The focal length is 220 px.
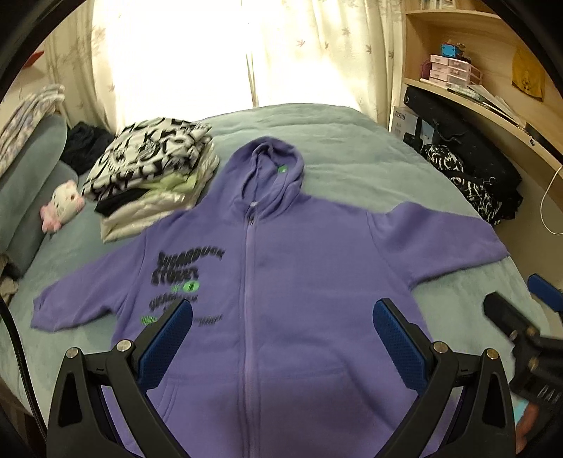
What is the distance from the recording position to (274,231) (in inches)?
15.93

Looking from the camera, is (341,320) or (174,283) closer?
(341,320)

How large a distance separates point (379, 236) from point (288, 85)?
1.11m

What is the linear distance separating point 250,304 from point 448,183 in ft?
2.13

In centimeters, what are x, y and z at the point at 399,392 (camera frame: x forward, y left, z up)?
(17.9, -14.1, -18.2)

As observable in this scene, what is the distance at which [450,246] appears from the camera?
13.15 inches

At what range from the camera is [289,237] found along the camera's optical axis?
0.39m

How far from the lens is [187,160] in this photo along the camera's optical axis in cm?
40.1

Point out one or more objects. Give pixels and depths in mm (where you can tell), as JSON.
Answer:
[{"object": "grey-green bed", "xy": [352, 141], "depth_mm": 675}, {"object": "large purple zip hoodie", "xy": [299, 282], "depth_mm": 321}, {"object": "white plush toy", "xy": [63, 208]}]

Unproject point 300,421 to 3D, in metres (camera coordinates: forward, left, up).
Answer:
(0.175, -0.022, -0.200)

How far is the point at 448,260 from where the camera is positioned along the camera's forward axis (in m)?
0.31

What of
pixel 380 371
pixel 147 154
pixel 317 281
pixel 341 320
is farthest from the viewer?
pixel 147 154

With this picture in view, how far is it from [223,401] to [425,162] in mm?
818

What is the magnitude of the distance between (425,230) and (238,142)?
0.65m

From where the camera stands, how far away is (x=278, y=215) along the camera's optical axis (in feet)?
1.43

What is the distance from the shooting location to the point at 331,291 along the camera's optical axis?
1.007 ft

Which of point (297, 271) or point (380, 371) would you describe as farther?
point (297, 271)

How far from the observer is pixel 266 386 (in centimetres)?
20.9
